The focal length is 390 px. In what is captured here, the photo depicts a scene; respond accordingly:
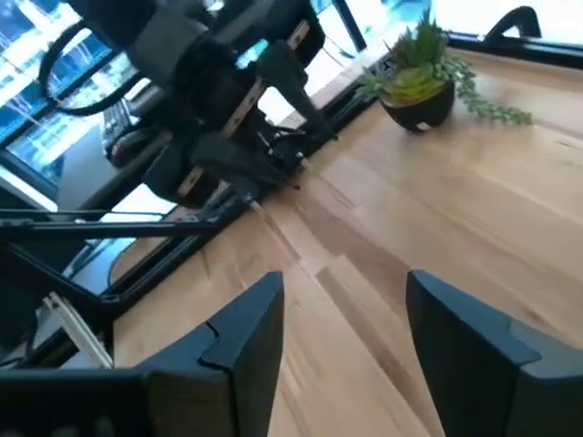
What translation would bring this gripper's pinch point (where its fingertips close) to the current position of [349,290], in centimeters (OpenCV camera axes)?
(4.9, 6.3, 33.2)

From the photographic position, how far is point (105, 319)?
0.656 m

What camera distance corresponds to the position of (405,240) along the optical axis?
0.443m

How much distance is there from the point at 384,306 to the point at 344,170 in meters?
0.247

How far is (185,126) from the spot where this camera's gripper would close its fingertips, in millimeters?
276

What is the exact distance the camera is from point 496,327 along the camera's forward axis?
7.0cm

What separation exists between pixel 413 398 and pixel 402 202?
0.768 feet

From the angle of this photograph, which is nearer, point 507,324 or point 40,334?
point 507,324

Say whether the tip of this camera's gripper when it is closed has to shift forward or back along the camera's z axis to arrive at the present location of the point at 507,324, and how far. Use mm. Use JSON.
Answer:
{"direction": "back", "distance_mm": 37}

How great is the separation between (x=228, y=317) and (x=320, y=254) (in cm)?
43.0

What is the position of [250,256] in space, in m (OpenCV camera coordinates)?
(-0.058, 0.056, 0.579)

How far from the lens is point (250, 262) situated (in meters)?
0.569

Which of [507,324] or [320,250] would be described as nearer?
[507,324]

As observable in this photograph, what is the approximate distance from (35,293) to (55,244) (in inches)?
2.95

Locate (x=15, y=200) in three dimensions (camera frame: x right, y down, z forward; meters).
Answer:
(-1.771, -0.113, 2.613)

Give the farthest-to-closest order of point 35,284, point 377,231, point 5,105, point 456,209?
point 5,105 → point 35,284 → point 377,231 → point 456,209

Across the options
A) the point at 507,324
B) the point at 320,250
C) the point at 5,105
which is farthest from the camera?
the point at 5,105

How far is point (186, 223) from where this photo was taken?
0.639 m

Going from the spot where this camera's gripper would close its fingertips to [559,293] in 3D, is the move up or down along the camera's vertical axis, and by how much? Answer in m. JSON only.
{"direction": "down", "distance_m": 0.044}

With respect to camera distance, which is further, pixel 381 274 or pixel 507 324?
pixel 381 274

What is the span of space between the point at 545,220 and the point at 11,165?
3.553 meters

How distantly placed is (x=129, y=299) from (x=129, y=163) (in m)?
0.400

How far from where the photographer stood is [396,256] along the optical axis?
43.6 centimetres

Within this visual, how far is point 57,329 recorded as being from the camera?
68.7 cm

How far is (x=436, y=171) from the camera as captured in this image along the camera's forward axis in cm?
48.2

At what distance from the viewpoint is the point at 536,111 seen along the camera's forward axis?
0.454 metres

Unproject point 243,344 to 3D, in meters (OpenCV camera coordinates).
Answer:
(-0.008, 0.021, 0.066)
